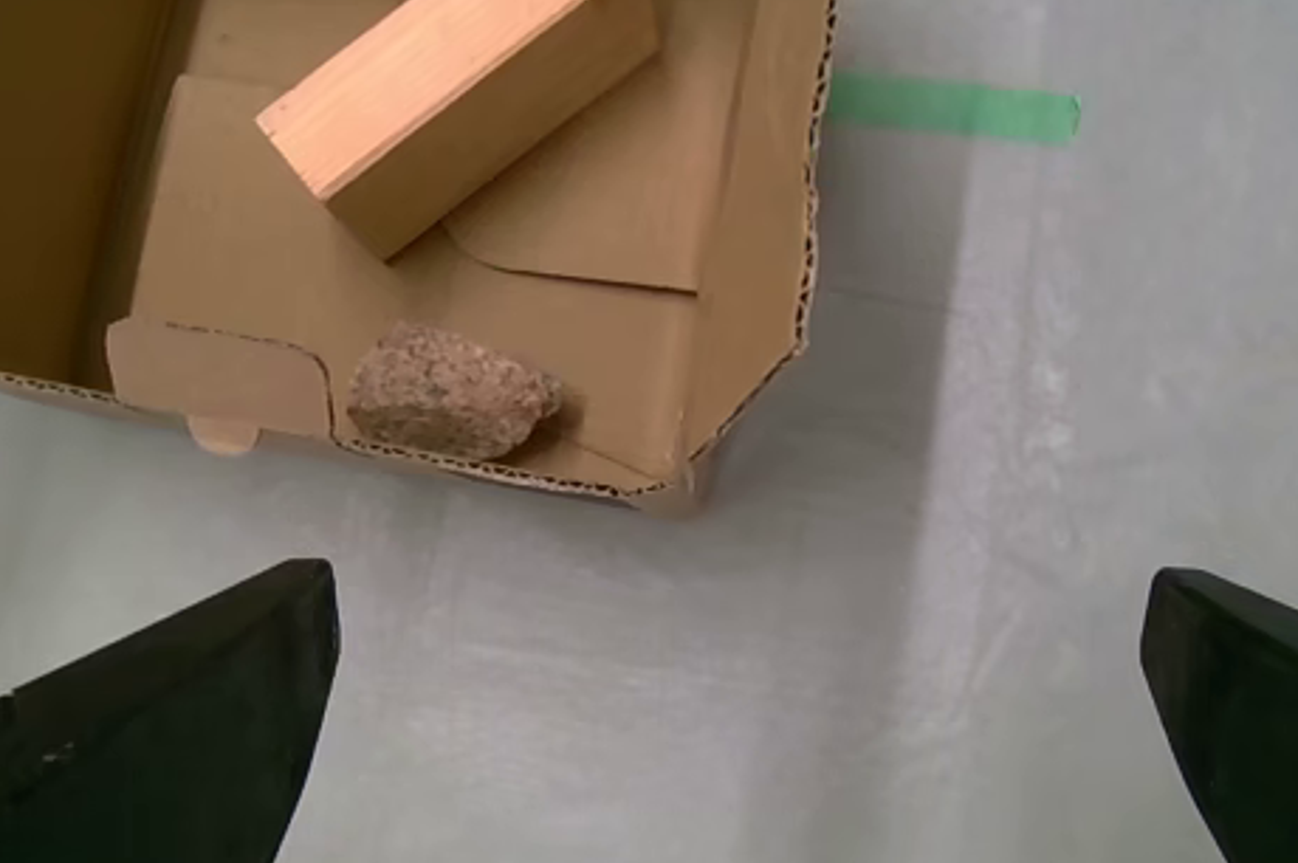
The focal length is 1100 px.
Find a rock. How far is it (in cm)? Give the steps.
Position in the image: (452, 393)
Edge pixels: (350, 375), (558, 417)
Apparent size = √((558 - 350)² + (417 - 375)²) = 212 px
Actual size ≈ 7.0 cm
Depth = focal length · actual size / apparent size = 1100 · 7.0 / 212 = 36.3 cm
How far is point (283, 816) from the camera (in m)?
0.096
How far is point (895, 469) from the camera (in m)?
0.361
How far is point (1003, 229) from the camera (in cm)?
37.2
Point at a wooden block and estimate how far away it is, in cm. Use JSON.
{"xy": [464, 69], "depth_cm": 33.1}
